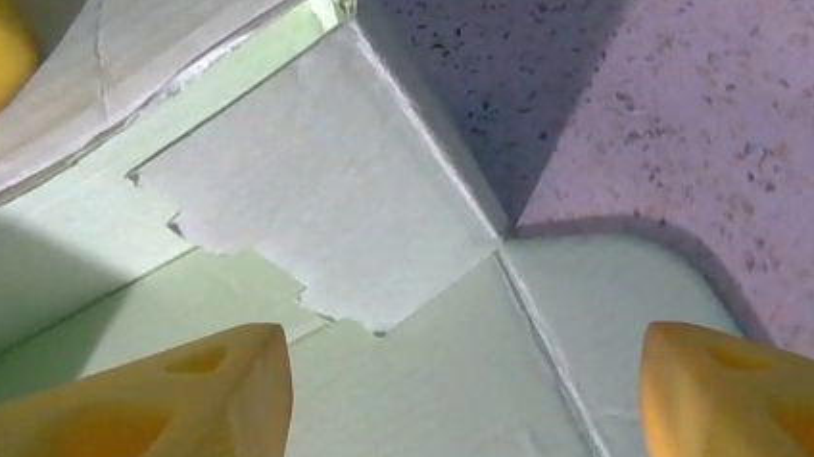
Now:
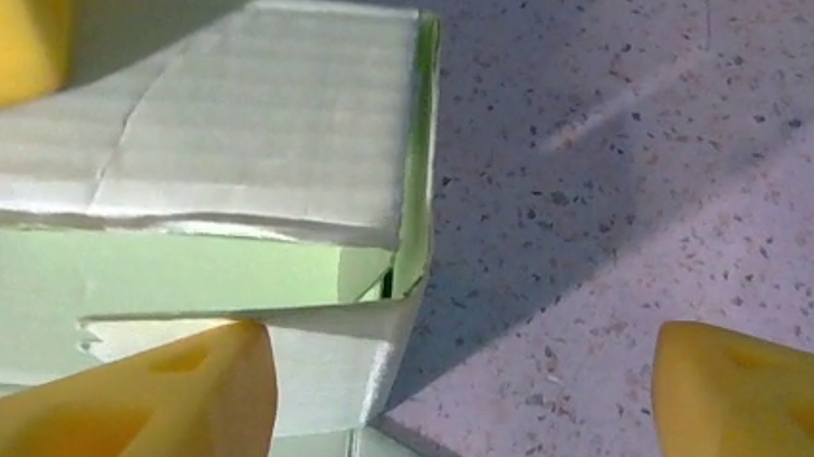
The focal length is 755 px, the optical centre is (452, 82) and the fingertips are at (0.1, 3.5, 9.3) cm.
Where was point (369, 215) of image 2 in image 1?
out of view
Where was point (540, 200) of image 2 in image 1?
out of view
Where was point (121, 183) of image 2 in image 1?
[118, 88]
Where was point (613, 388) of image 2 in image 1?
[692, 88]
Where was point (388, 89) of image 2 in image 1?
out of view
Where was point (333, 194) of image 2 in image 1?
out of view
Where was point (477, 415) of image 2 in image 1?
[590, 179]
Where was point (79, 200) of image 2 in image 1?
[98, 121]
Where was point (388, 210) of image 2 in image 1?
out of view
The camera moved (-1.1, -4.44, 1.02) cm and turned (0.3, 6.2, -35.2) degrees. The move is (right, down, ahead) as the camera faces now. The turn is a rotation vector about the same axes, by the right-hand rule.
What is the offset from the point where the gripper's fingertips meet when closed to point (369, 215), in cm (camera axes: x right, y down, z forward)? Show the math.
In image 1: out of view, so can't triangulate
Depth ≈ 9.6 cm
Right of the camera = (x − centre x) × depth / focal length = (369 − 452) × 9.6 / 755 = -1.1 cm
Down from the camera = (y − centre y) × depth / focal length = (215 − 82) × 9.6 / 755 = 1.7 cm
Offset = (right, down, depth) − fingertips = (-1.1, 1.7, 9.6) − (0.1, 3.5, 9.3) = (-1.2, -1.8, 0.3) cm
If I closed now, would that point be between the fingertips? maybe
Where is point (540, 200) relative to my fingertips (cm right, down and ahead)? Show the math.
In image 1: out of view, so can't triangulate
Depth ≈ 21.0 cm
Right of the camera = (x − centre x) × depth / focal length = (540 − 452) × 21.0 / 755 = 2.4 cm
Down from the camera = (y − centre y) × depth / focal length = (200 − 82) × 21.0 / 755 = 3.3 cm
Offset = (right, down, depth) − fingertips = (2.4, 3.3, 21.0) − (0.1, 3.5, 9.3) = (2.3, -0.2, 11.7) cm
If I closed now, would that point be between the fingertips? no
